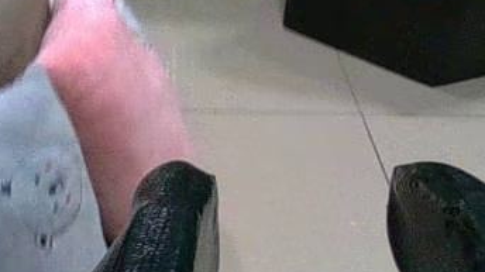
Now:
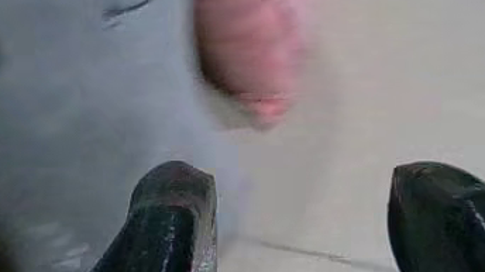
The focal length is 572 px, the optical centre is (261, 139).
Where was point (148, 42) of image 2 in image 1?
[76, 257]
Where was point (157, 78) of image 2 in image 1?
out of view
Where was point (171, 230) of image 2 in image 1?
on the gripper
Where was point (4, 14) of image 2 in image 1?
out of view
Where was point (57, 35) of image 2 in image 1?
out of view
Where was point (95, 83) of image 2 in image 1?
out of view
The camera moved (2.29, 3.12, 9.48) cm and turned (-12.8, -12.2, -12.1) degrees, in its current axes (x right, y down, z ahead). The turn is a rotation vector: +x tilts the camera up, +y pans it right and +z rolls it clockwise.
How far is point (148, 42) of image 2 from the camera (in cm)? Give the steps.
Match in image 1: (76, 257)
Lens distortion: small
With the camera's turn undone = (76, 257) rotated by (12.8, 12.2, 12.1) degrees = (199, 99)
Parallax in y = 99 - 42 = 57 px
Pixels from centre = 99 - 139 = -40 px
Depth = (focal length * move down - pixels from centre * move ahead) / parallax = (572 * 3.12 - (-40) * 9.48) / 57 = (1784.64 - (-379.2)) / 57 = 2163.84 / 57 = 38.0 cm
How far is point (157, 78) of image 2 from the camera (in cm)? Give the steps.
Match in image 1: out of view, so can't triangulate
Depth by eye ~ 39.5 cm
